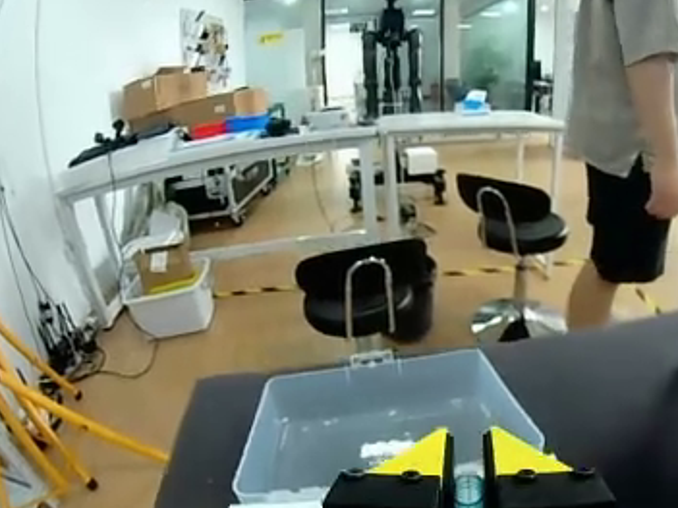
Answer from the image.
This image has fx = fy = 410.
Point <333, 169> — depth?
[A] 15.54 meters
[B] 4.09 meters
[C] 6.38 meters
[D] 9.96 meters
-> [B]
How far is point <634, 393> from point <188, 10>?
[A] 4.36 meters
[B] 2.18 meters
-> [A]
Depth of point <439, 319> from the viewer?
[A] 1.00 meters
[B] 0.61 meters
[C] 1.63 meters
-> [C]
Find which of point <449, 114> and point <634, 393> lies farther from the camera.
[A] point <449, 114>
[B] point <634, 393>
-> [A]
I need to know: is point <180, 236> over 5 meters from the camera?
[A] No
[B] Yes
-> [A]
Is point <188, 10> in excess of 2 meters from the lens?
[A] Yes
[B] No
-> [A]
